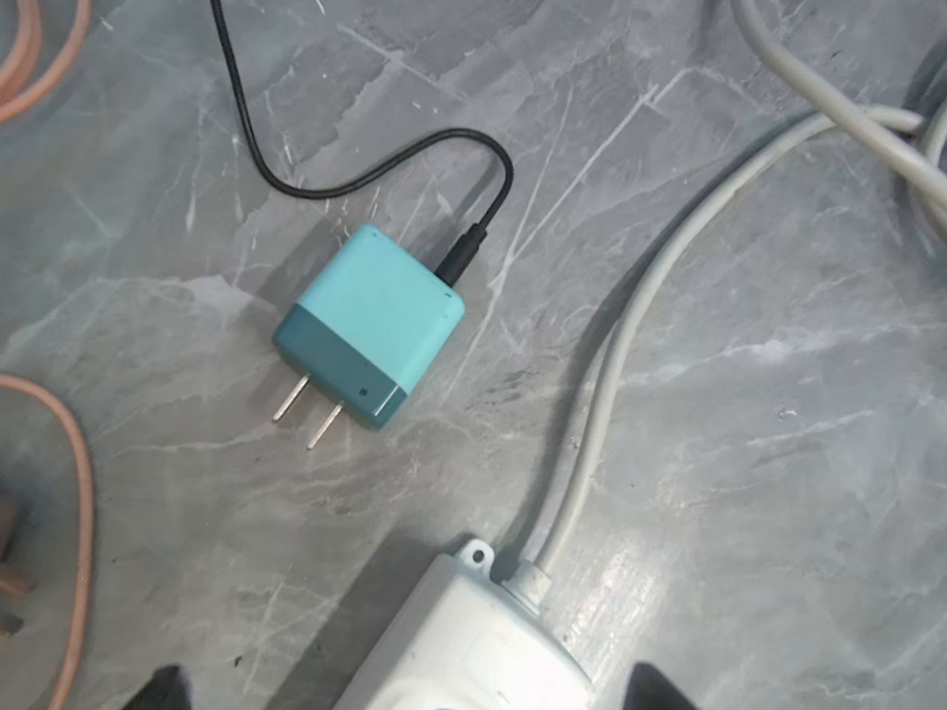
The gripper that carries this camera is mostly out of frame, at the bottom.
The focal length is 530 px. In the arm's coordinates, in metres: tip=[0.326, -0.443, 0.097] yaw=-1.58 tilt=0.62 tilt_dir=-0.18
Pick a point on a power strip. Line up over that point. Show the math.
Power strip: at (489, 642)
Going straight down, the gripper lands at: (384, 596)
Gap right in the image ≈ 0.027 m
Gap up in the image ≈ -0.007 m
Image right, in the arm's axes = (cos(yaw), sin(yaw)) = (cos(-1.58), sin(-1.58)) = (-0.009, -1.000)
Image up, in the arm's axes = (-sin(yaw), cos(yaw)) = (1.000, -0.009)
Move = gap right · image right + gap up · image up = 0.027 · (-0.009, -1.000) + (-0.007) · (1.000, -0.009) = (-0.007, -0.027) m
Target = tip + move = (0.326, -0.443) + (-0.007, -0.027) = (0.319, -0.470) m
Length of the move = √((-0.007)² + (-0.027)²) = 0.028 m
Lined up before the move (within 0.02 m)? 0.028 ≥ 0.02, so no
